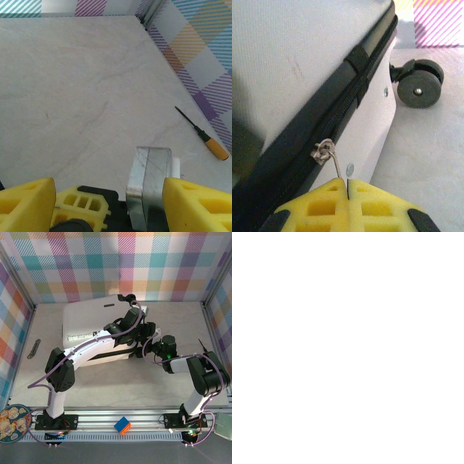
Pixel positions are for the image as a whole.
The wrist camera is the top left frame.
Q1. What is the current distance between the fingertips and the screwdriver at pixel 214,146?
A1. 41.2 cm.

